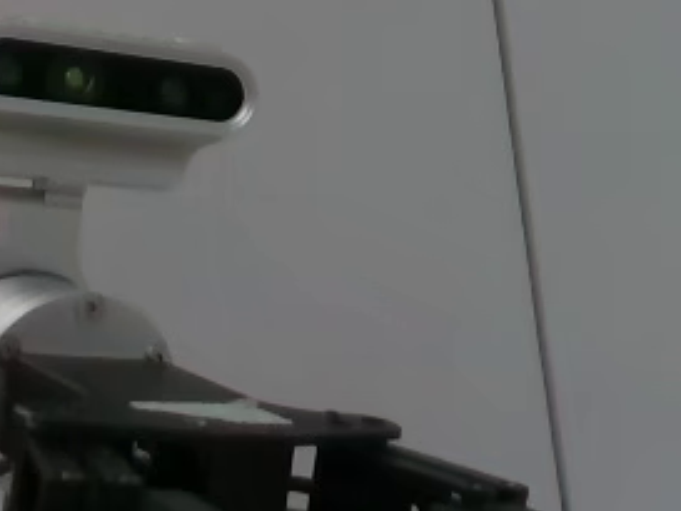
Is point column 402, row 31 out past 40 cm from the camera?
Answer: yep
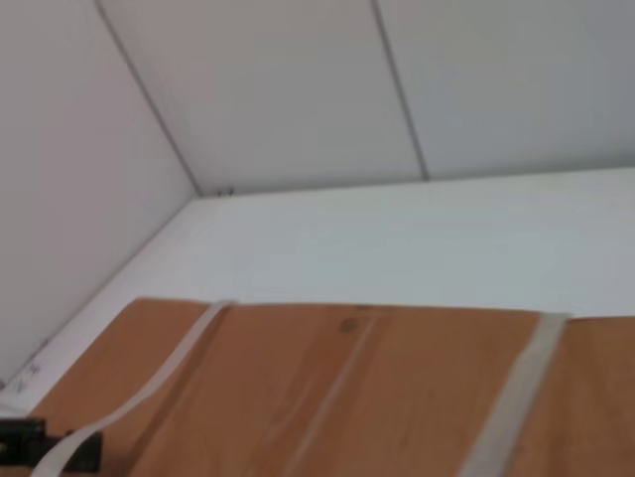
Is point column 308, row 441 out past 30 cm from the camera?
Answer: yep
